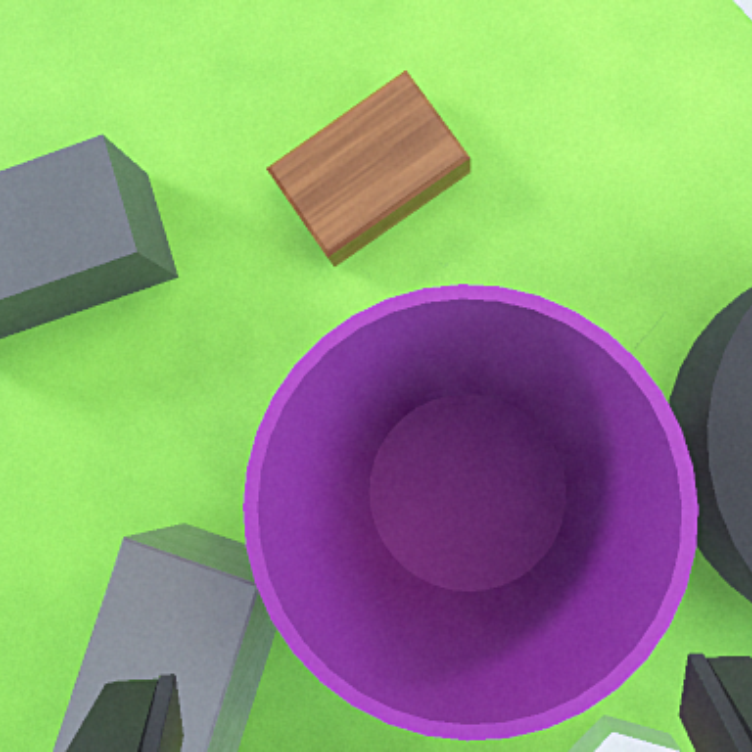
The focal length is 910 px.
The gripper-frame move from the fingertips to the block at pixel 18,247 is 3.9 inches to the left, 0.8 inches up and 6.1 inches forward.
Seen from the wrist camera, the block at pixel 371,167 sits off the gripper axis vertically, at 1.5 inches up.
From the end effector fingertips to the block at pixel 181,629 it is 4.6 inches.
Measured at the fingertips, my distance to the cup is 5.6 inches.
Looking down the gripper's axis, the fingertips are behind the block at pixel 371,167 by 6.7 inches.
Lining my fingers up with the spot at 545,649 takes a sideways move of 1.3 inches to the right.
Right now, the spot at 580,49 is 8.5 inches from the gripper tips.
